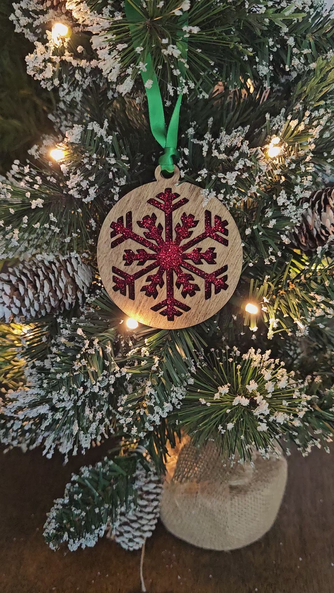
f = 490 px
> The snowflake arm seen at (210, 231) — depth?
a. 280 mm
b. 198 mm
a
> Of the two, the pine branch seen at (242, 402) and the burlap tree base wrap, which is closest to the camera?
a. the pine branch
b. the burlap tree base wrap
a
> Estimate how far from the lens the point at (272, 285) is.
a. 146 mm
b. 288 mm
b
> What's the camera depth reading for the point at (102, 302)?
a. 590 mm
b. 308 mm
b
> Need the closer of the wooden ornament disc and the point at (36, 106) to the camera.
a. the wooden ornament disc
b. the point at (36, 106)
a
